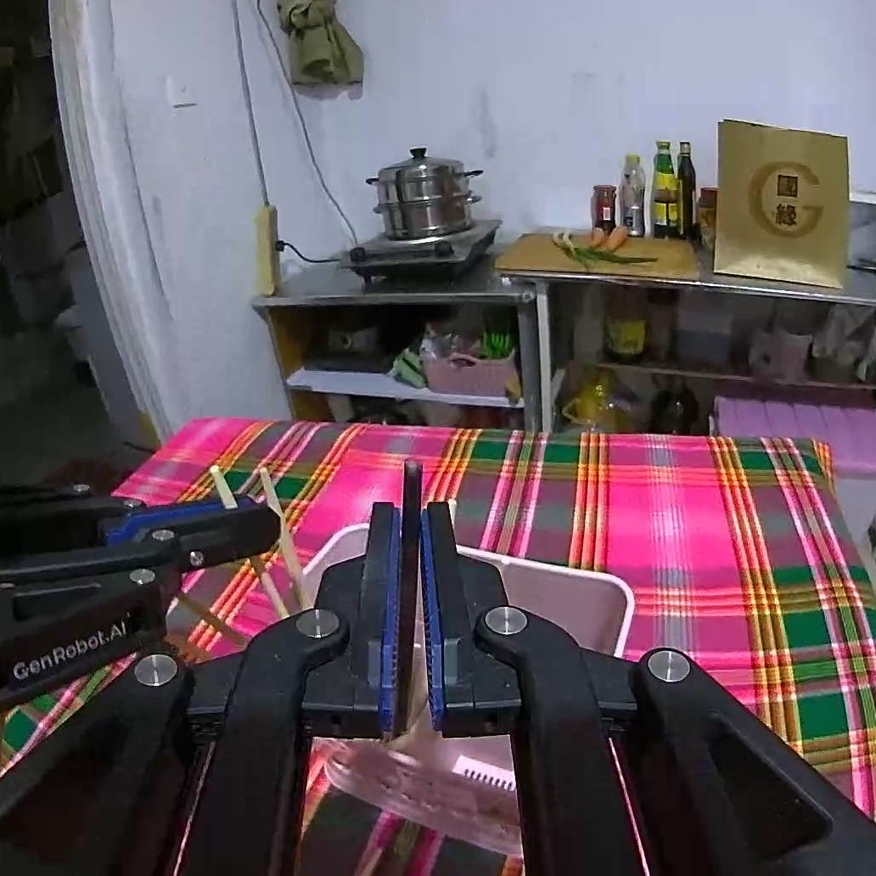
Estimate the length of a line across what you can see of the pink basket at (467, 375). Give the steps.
Physical size ≈ 21.4 cm
Edges: (425, 375), (514, 376)
Apparent size = sqrt((514 - 425)^2 + (376 - 375)^2) = 89 px
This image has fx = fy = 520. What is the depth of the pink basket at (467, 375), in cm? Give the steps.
Distance from the camera = focal length * physical size / apparent size = 520 * 21.4 / 89 = 125.0 cm
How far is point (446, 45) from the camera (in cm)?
126.1
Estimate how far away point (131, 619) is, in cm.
10.5
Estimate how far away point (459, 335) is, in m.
1.218
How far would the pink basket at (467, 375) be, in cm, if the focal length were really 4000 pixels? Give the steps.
Distance from the camera = focal length * physical size / apparent size = 4000 * 21.4 / 89 = 961.8 cm
